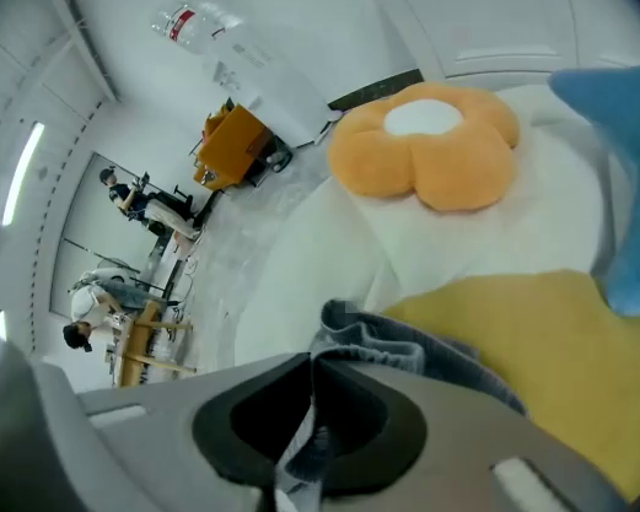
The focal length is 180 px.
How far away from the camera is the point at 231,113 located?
1133 millimetres

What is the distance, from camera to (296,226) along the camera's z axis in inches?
12.51

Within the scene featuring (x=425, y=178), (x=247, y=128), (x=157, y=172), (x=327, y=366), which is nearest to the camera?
(x=327, y=366)

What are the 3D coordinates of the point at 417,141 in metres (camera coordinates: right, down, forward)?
(0.112, -0.132, 0.184)

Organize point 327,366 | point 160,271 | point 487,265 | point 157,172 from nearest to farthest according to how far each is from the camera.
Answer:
point 327,366, point 487,265, point 157,172, point 160,271

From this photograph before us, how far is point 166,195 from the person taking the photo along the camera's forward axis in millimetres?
2559

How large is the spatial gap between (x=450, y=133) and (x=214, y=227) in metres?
2.348

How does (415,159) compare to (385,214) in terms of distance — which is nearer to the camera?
(415,159)

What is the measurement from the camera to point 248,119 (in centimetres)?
120.6

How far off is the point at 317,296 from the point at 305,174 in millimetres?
920

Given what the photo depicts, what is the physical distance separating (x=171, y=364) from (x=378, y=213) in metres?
1.370

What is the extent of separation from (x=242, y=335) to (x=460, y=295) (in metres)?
0.335

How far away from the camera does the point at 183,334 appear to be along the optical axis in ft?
4.404

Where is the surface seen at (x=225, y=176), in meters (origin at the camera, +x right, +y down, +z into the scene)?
(-0.738, -0.636, 1.310)

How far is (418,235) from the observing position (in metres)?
0.213

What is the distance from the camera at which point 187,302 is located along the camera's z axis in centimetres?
159.7

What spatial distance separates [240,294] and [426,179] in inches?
37.38

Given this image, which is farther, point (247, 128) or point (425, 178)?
point (247, 128)

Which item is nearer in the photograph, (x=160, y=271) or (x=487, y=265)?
(x=487, y=265)

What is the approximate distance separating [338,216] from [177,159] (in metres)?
3.581

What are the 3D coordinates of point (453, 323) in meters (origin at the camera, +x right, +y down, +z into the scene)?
(0.125, 0.062, 0.146)

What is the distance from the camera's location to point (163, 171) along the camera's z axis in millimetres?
2399

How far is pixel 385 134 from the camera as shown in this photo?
217 millimetres
